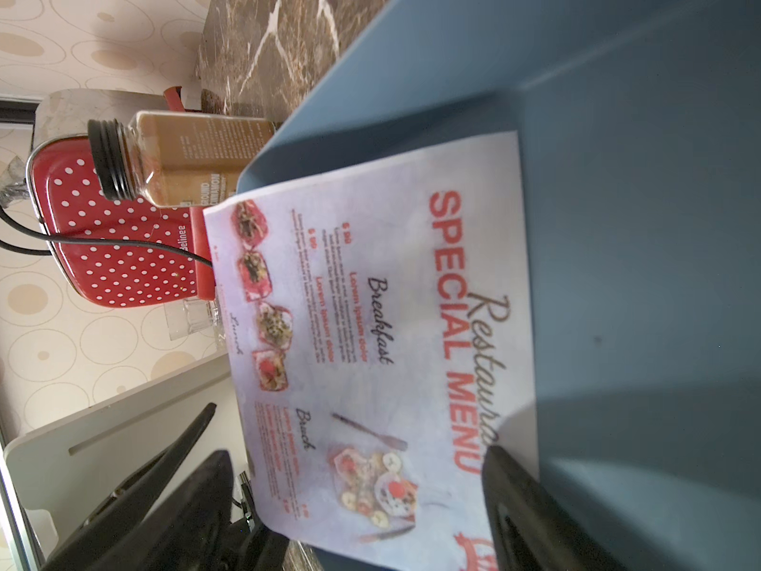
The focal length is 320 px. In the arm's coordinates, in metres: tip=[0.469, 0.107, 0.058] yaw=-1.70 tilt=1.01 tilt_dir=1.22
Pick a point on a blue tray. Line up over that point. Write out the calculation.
Blue tray: pixel (658, 100)
Going straight down, the gripper lands at: (410, 438)
Gap right in the picture: about 0.040 m
Gap up in the picture: about 0.089 m
Picture right, in the arm's axes = (cos(yaw), sin(yaw)) = (cos(-1.70), sin(-1.70)) = (-0.129, -0.992)
Picture up, in the arm's axes = (-sin(yaw), cos(yaw)) = (0.992, -0.129)
Move = gap right * picture right + gap up * picture up = 0.040 * (-0.129, -0.992) + 0.089 * (0.992, -0.129) = (0.083, -0.051) m
Target = tip + move = (0.469, 0.107) + (0.083, -0.051) = (0.552, 0.056) m
Length of the move = sqrt(0.083^2 + (-0.051)^2) = 0.097 m
Lined up before the move (within 0.02 m)? 0.097 >= 0.02, so no
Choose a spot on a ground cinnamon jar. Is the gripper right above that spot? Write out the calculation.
Ground cinnamon jar: pixel (175, 159)
Going straight down, the gripper lands at: (410, 438)
Gap right in the picture: about -0.156 m
Gap up in the picture: about 0.089 m
Picture right, in the arm's axes = (cos(yaw), sin(yaw)) = (cos(-1.70), sin(-1.70)) = (-0.129, -0.992)
Picture up, in the arm's axes = (-sin(yaw), cos(yaw)) = (0.992, -0.129)
Move = gap right * picture right + gap up * picture up = -0.156 * (-0.129, -0.992) + 0.089 * (0.992, -0.129) = (0.108, 0.143) m
Target = tip + move = (0.469, 0.107) + (0.108, 0.143) = (0.577, 0.250) m
Length of the move = sqrt(0.108^2 + 0.143^2) = 0.179 m
Lined up (within 0.02 m)? 0.179 >= 0.02, so no
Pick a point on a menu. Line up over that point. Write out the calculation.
Menu: pixel (372, 276)
Going straight down, the gripper lands at: (410, 438)
Gap right in the picture: about -0.015 m
Gap up in the picture: about 0.050 m
Picture right, in the arm's axes = (cos(yaw), sin(yaw)) = (cos(-1.70), sin(-1.70)) = (-0.129, -0.992)
Picture up, in the arm's axes = (-sin(yaw), cos(yaw)) = (0.992, -0.129)
Move = gap right * picture right + gap up * picture up = -0.015 * (-0.129, -0.992) + 0.050 * (0.992, -0.129) = (0.052, 0.008) m
Target = tip + move = (0.469, 0.107) + (0.052, 0.008) = (0.521, 0.115) m
Length of the move = sqrt(0.052^2 + 0.008^2) = 0.053 m
Lined up before the move (within 0.02 m)? 0.053 >= 0.02, so no
